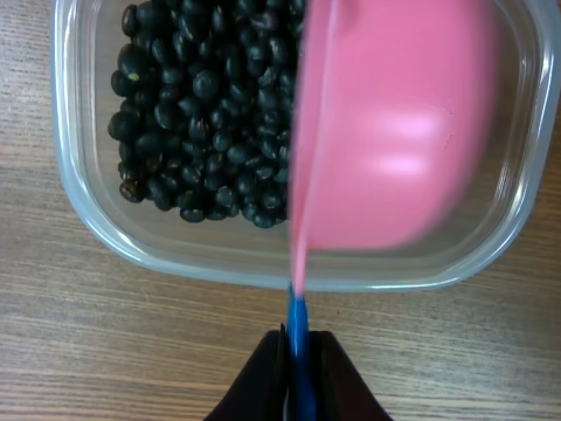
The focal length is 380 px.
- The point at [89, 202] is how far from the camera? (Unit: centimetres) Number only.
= 12.8
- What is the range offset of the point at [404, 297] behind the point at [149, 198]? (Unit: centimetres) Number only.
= 6.6
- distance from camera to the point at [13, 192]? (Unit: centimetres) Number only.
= 20.3
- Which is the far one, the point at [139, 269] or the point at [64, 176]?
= point at [139, 269]
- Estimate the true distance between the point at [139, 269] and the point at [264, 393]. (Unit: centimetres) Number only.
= 16.6
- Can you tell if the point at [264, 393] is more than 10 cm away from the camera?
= No.
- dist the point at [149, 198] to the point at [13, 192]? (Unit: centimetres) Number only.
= 10.3
